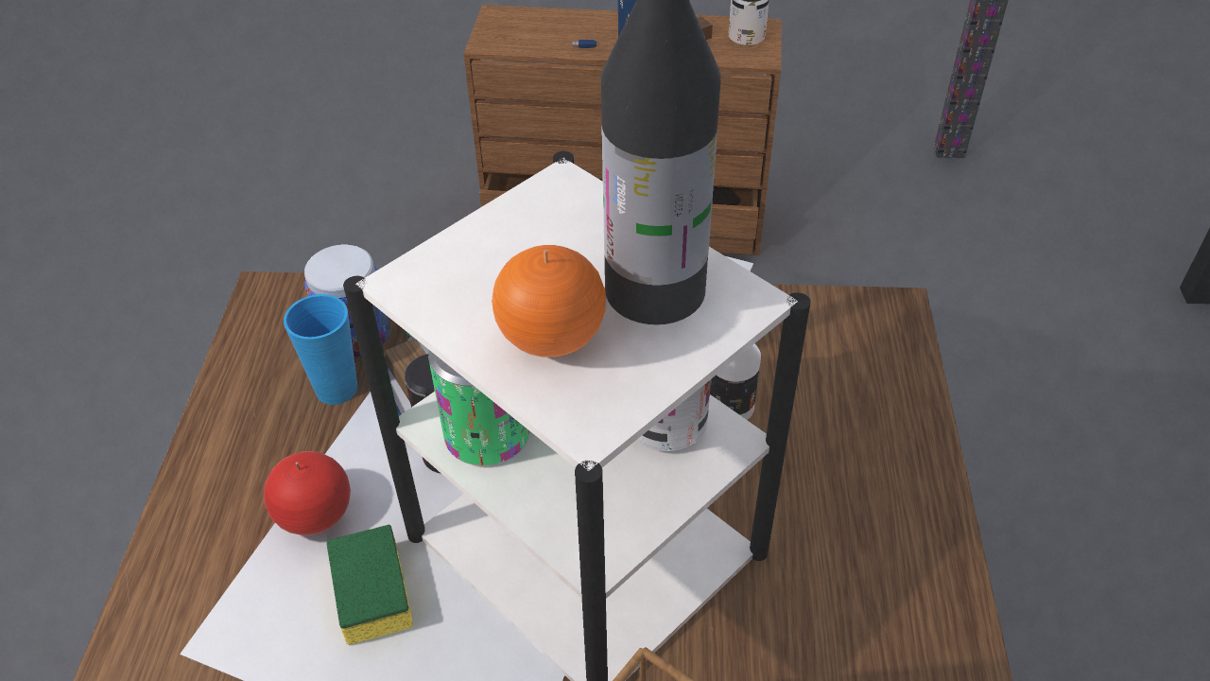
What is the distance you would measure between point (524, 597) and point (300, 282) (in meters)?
0.534

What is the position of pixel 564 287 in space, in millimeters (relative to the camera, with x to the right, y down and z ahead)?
(-27, -36, 732)

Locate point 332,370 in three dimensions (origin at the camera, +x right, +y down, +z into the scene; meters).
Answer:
(-0.289, 0.032, 1.159)

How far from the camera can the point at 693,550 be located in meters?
1.057

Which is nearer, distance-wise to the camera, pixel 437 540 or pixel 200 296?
pixel 437 540

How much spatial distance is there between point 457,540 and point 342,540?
109mm

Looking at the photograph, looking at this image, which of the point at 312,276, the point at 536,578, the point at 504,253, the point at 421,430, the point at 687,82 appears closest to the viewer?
the point at 687,82

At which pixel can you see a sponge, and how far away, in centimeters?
[369, 584], 100.4 centimeters

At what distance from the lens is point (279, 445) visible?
1.165 meters

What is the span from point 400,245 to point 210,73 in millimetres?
907

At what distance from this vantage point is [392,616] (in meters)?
0.990

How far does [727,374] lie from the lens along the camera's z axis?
1121 mm

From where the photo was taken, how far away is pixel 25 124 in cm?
272.7

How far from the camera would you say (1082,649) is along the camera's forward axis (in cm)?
171.1

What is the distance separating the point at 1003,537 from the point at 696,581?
39.97 inches

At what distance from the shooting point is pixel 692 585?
1.031 metres

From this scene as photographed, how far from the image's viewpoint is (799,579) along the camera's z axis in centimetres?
104.5

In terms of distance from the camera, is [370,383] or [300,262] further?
[300,262]
